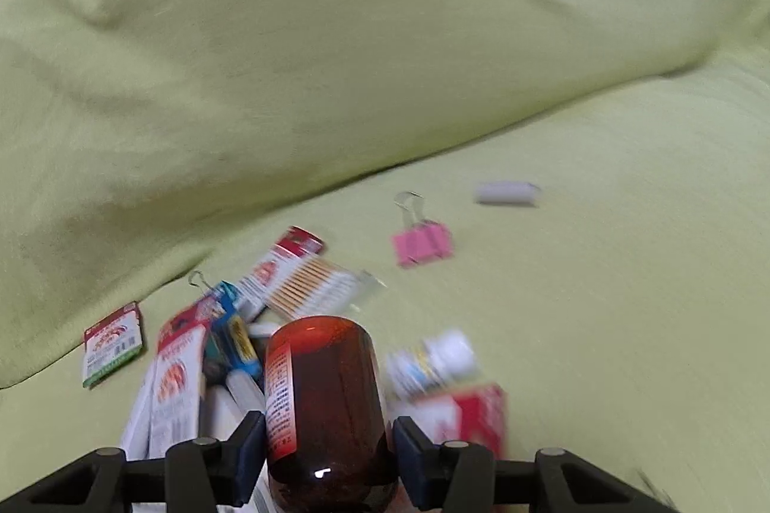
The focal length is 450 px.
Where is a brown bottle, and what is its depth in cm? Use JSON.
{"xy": [325, 405], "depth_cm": 12.3}
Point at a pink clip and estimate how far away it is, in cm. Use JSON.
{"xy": [422, 242], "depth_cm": 31.4}
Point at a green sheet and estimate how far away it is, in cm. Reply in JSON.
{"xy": [606, 292], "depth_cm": 22.7}
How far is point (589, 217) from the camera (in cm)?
26.9
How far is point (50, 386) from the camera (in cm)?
38.8
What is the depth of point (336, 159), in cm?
35.8
